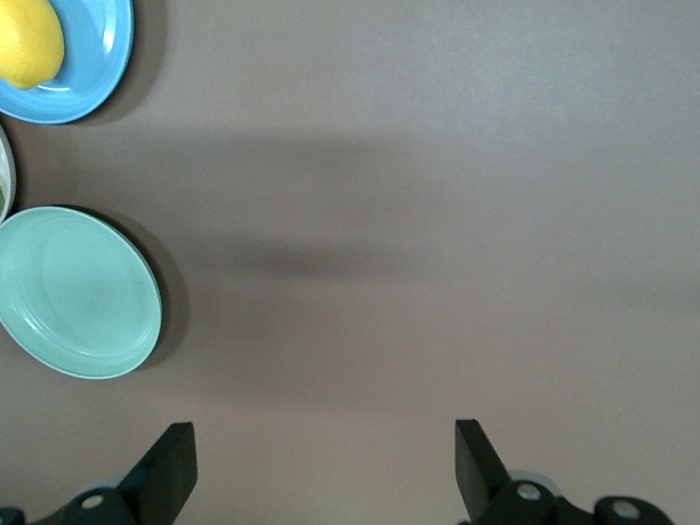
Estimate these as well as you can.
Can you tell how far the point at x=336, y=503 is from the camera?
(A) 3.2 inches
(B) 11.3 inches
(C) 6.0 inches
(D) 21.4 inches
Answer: D
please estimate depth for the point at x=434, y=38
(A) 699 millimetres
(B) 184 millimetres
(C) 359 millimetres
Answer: C
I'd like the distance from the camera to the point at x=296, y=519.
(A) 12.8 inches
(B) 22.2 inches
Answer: B
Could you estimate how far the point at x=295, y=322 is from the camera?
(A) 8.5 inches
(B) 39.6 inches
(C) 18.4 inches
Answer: C
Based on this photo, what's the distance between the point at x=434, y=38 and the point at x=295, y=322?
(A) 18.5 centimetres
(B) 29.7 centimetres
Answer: B
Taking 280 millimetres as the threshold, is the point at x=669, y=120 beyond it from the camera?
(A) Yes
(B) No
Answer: A
